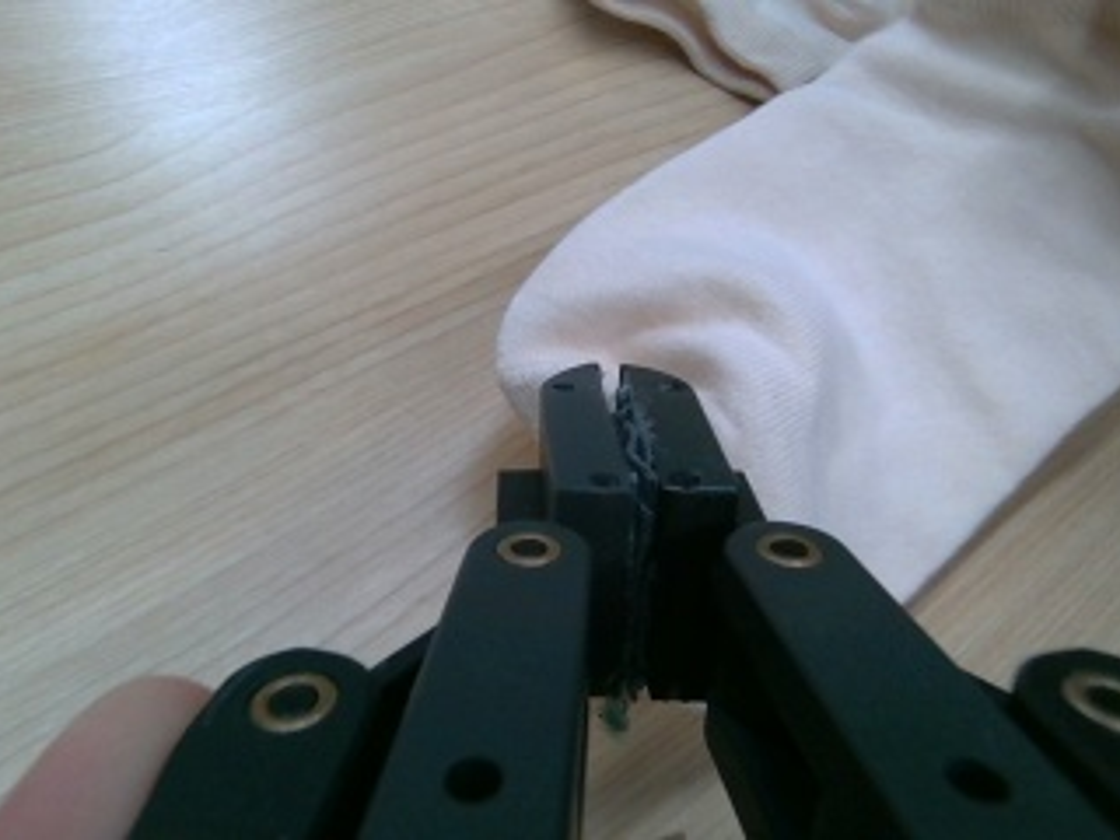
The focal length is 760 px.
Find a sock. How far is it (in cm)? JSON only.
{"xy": [925, 253], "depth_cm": 16.5}
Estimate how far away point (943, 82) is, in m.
0.183
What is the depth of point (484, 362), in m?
0.144
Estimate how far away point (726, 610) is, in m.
0.073
